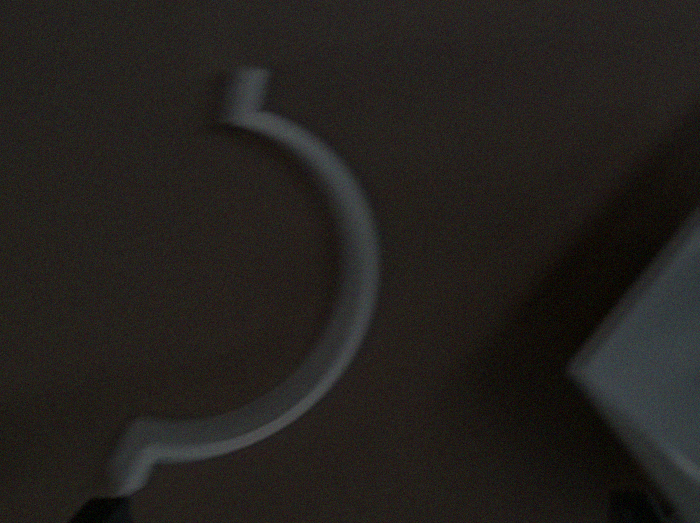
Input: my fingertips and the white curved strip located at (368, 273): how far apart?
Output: It's 237 millimeters.
